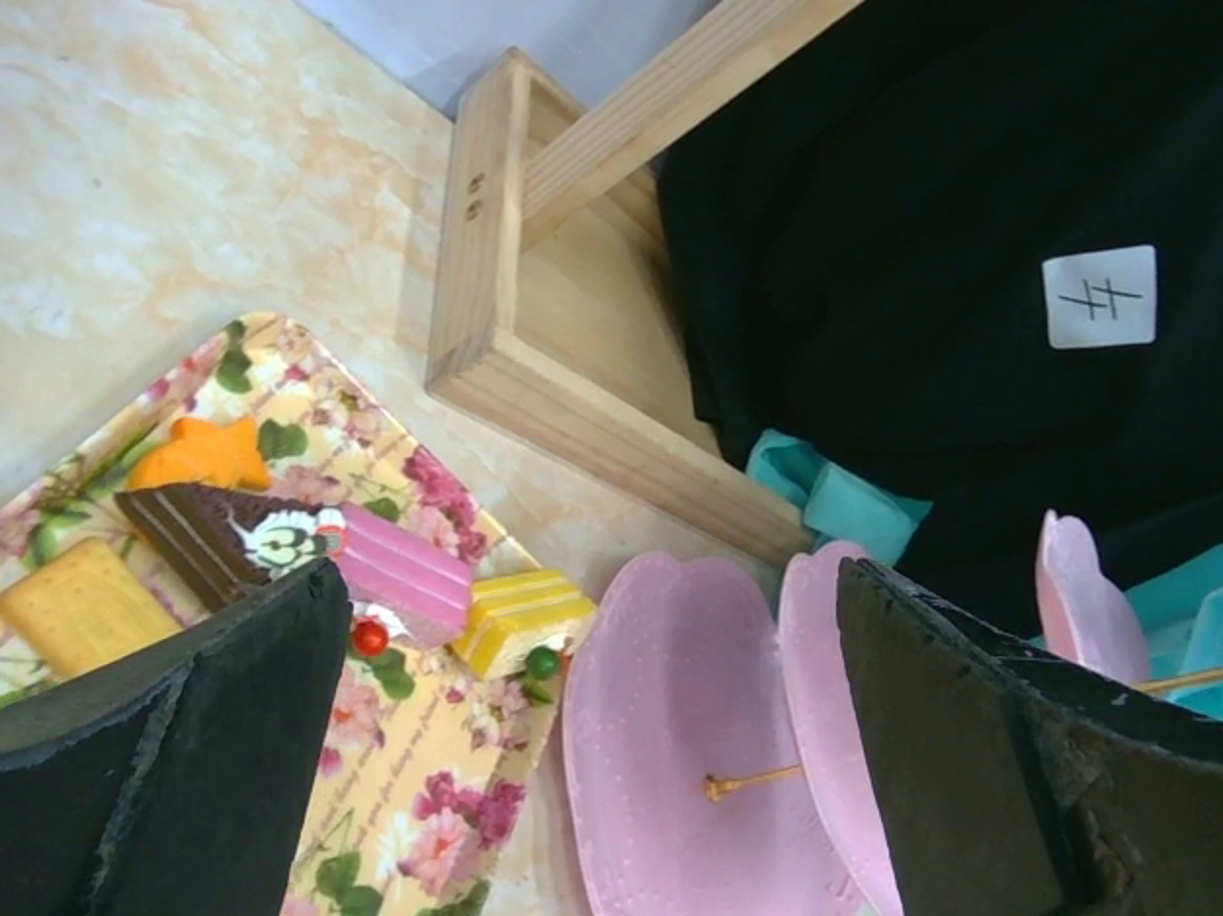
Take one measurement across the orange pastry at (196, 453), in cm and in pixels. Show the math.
Physical size ≈ 4.1 cm
Endpoints: (147, 453), (260, 453)
Apparent size = 260 - 147 = 113 px
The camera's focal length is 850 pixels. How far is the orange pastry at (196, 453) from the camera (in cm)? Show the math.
Distance from the camera = focal length × physical size / apparent size = 850 × 4.1 / 113 = 30.8 cm
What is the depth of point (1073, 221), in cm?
43.4
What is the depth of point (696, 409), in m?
0.604
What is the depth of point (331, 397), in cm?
36.7
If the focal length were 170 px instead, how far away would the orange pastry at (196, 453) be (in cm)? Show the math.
Distance from the camera = focal length × physical size / apparent size = 170 × 4.1 / 113 = 6.2 cm
